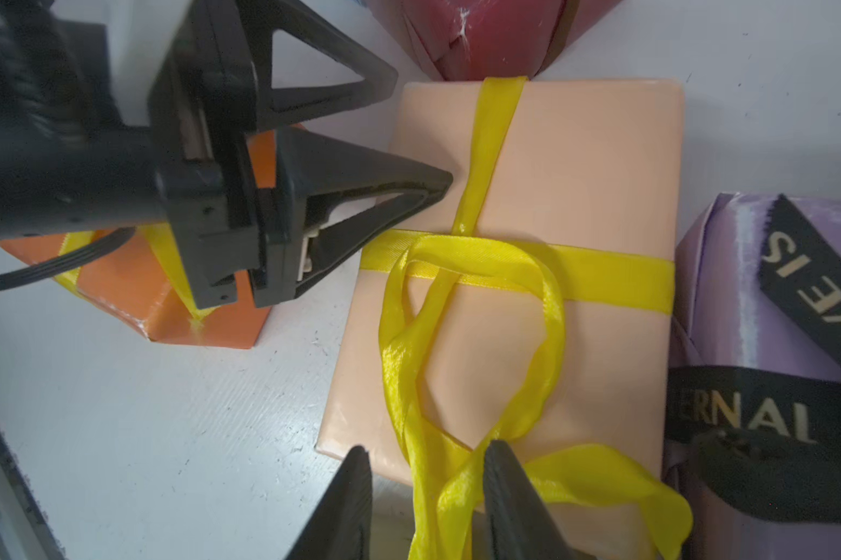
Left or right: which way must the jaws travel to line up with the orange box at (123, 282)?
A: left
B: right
A
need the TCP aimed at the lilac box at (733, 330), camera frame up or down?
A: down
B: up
B
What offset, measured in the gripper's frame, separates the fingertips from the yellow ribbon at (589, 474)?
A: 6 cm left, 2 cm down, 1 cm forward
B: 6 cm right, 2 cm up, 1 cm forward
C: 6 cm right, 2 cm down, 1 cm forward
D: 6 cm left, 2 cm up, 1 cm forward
C
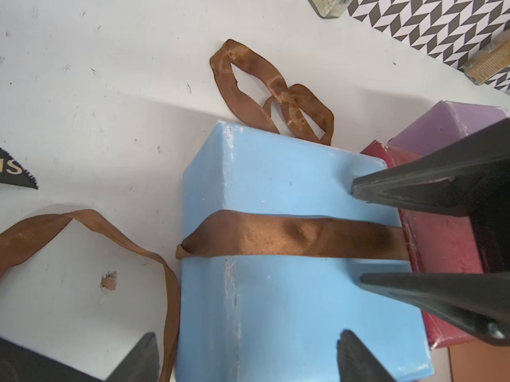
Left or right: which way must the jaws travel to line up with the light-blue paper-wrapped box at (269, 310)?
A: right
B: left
A
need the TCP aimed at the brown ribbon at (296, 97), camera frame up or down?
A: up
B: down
A
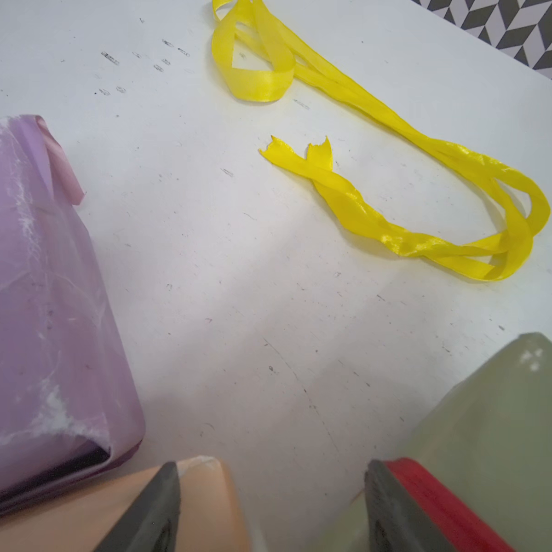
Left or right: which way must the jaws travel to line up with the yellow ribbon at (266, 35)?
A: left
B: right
B
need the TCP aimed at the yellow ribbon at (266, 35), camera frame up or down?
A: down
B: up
B
